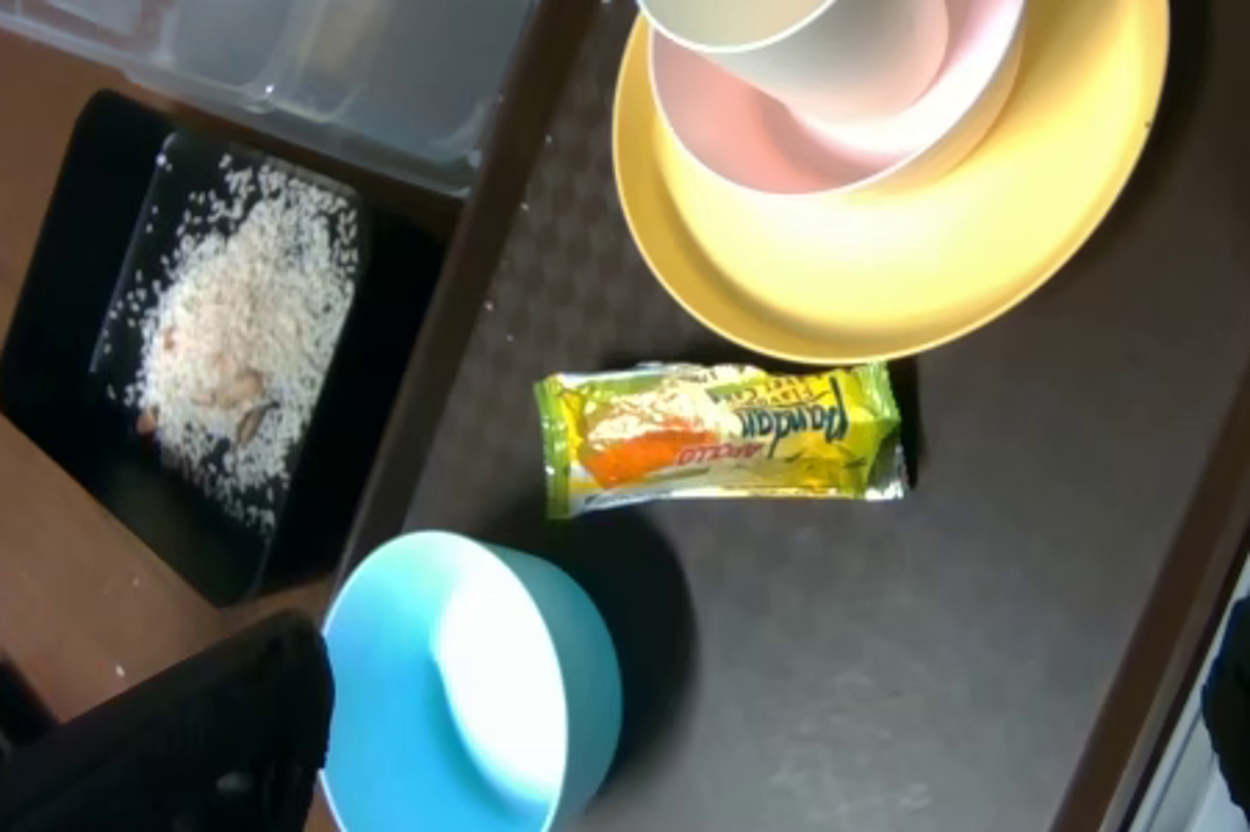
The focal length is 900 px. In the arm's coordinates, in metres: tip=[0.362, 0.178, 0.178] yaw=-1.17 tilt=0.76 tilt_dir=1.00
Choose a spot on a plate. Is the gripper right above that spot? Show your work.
Plate: pixel (857, 275)
Where the gripper would land: (1062, 583)
Gap right in the image ≈ -0.059 m
Gap up in the image ≈ 0.096 m
Image right, in the arm's axes = (cos(yaw), sin(yaw)) = (cos(-1.17), sin(-1.17)) = (0.390, -0.921)
Image up, in the arm's axes = (-sin(yaw), cos(yaw)) = (0.921, 0.390)
Move = gap right × image right + gap up × image up = -0.059 × (0.390, -0.921) + 0.096 × (0.921, 0.390) = (0.065, 0.092) m
Target = tip + move = (0.362, 0.178) + (0.065, 0.092) = (0.427, 0.270) m
Length of the move = √(0.065² + 0.092²) = 0.113 m
Lined up (within 0.02 m)? 0.113 ≥ 0.02, so no
